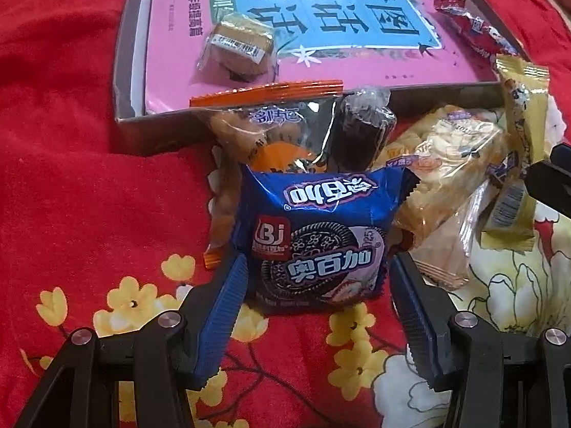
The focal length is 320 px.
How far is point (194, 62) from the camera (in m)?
0.18
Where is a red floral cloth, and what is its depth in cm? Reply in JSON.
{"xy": [72, 219], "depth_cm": 11.5}
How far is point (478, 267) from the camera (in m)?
0.16
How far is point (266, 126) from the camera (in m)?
0.13
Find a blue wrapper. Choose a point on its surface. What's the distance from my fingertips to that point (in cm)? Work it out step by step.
Where the fingertips would meet: at (320, 258), depth ≈ 13.1 cm
Blue wrapper: at (312, 235), depth ≈ 11.2 cm
Forward = object depth − fingertip depth = 11.2 − 13.1 = -1.9 cm
Right of the fingertips ≈ -0.3 cm
Down from the fingertips ≈ -1.4 cm
Total distance = √(forward² + right² + down²) = √((-1.9)² + (-0.3)² + (-1.4)²) = 2.4 cm
